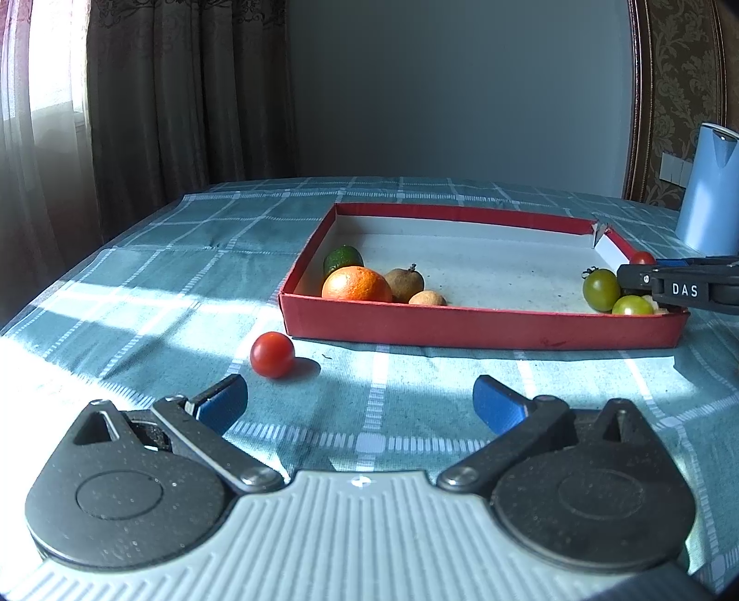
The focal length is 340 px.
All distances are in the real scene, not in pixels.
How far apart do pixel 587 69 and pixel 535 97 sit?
225 millimetres

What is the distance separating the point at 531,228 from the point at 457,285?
14.5 centimetres

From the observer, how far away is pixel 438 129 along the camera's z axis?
3.489 feet

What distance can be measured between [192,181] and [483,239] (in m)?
0.772

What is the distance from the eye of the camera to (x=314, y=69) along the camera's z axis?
1085mm

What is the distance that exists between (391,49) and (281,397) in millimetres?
1204

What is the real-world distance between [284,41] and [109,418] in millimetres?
1397

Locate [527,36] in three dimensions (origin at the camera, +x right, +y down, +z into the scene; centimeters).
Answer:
(53.8, -83.1, 78.2)

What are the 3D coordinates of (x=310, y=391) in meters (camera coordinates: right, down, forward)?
(-0.028, 0.054, 0.182)

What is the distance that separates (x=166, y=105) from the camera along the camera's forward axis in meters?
0.661

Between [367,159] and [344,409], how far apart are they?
117.4cm

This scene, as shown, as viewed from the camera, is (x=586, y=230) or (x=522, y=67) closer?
(x=586, y=230)

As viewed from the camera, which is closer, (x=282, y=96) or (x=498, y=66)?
(x=498, y=66)

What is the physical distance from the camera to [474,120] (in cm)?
100.2

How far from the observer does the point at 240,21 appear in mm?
836

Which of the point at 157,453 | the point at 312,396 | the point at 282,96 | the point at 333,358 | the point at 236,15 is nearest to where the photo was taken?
the point at 157,453

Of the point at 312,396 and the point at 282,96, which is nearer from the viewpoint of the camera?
the point at 312,396

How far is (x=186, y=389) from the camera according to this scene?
0.591ft

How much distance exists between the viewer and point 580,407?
16.1cm

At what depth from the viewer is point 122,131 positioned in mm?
643

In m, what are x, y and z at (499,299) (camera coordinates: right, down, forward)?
(0.109, 0.005, 0.257)

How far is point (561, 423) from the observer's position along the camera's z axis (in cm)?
7.8

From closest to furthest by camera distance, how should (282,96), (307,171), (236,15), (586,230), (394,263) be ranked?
(394,263) < (586,230) < (236,15) < (282,96) < (307,171)
